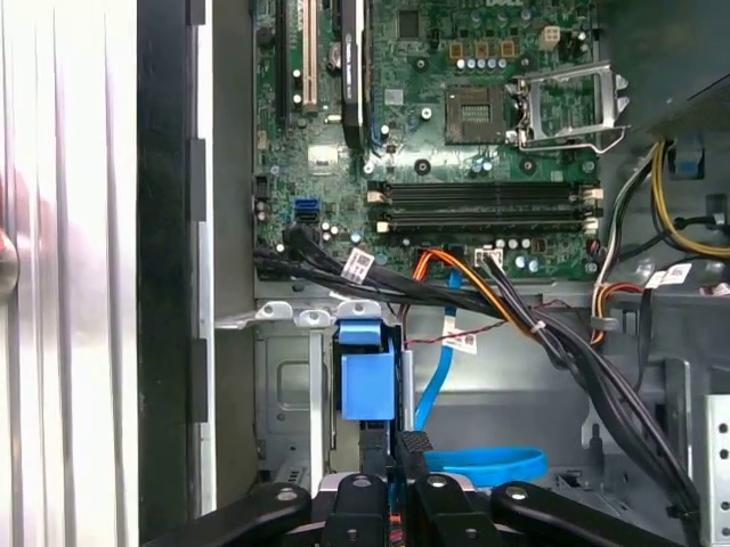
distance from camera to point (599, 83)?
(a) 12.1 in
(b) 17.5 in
(a) 12.1 in

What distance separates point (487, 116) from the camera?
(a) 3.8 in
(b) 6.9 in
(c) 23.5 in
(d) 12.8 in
(d) 12.8 in

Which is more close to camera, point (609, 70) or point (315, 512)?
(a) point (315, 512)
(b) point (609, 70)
(a) point (315, 512)

